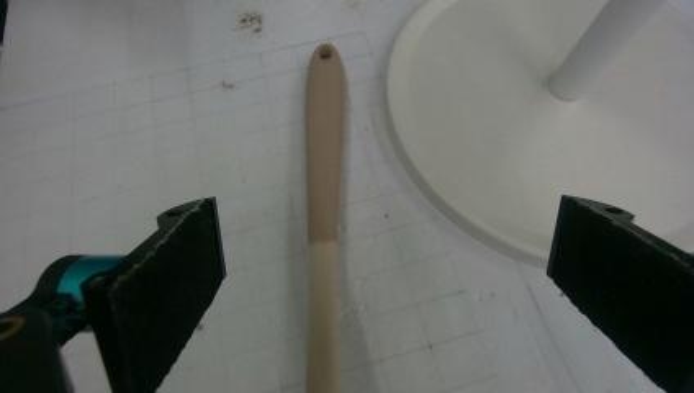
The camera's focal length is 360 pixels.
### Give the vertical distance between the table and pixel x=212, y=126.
0 cm

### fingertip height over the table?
7 cm

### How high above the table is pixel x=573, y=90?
2 cm

